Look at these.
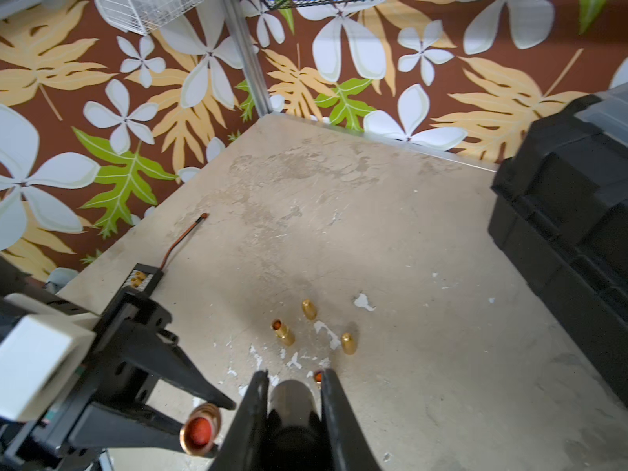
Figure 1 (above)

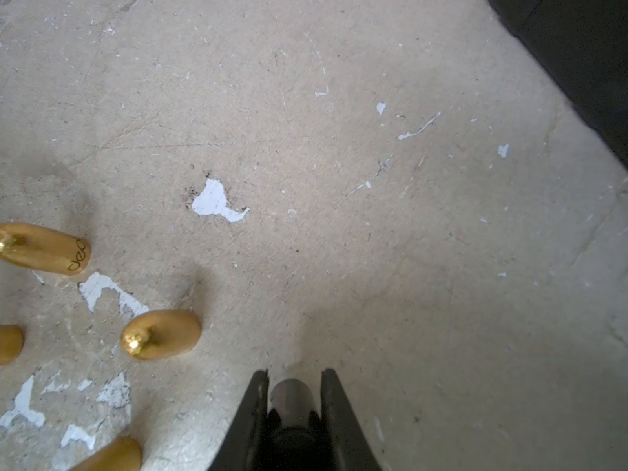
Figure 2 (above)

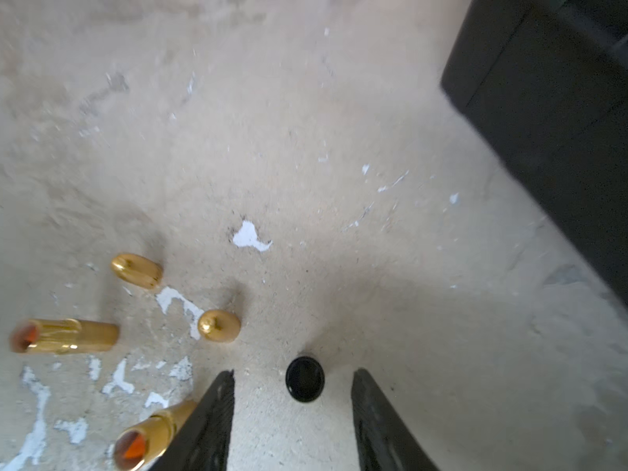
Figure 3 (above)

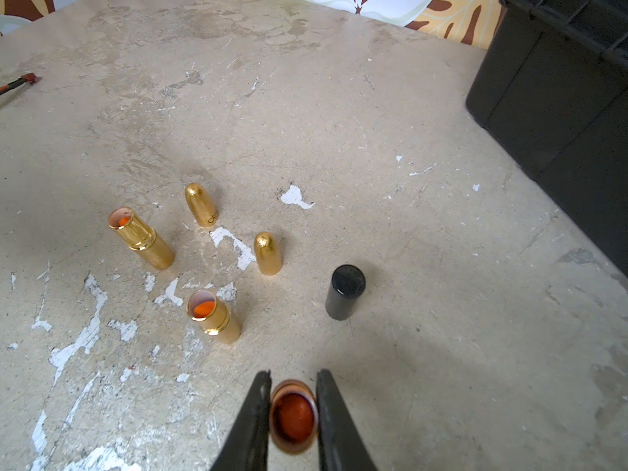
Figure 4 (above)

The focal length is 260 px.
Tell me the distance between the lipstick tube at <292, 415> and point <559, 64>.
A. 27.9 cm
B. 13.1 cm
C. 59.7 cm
A
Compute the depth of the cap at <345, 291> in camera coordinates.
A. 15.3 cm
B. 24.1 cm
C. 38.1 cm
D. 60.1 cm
A
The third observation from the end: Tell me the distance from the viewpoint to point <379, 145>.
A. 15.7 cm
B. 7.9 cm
A
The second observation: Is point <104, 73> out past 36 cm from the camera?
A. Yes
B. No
B
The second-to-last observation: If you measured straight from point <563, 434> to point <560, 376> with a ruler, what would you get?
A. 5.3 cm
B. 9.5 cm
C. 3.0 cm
C
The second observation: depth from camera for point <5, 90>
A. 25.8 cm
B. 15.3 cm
B
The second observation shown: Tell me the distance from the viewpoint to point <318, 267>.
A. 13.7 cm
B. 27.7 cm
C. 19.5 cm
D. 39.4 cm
A
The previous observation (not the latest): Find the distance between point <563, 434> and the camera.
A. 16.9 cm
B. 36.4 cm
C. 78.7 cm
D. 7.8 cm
A
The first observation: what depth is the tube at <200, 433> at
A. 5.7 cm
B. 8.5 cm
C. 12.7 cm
C
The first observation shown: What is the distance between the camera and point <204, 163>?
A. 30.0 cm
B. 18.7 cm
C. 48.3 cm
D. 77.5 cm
D
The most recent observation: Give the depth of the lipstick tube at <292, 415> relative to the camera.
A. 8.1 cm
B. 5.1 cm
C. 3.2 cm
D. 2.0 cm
A
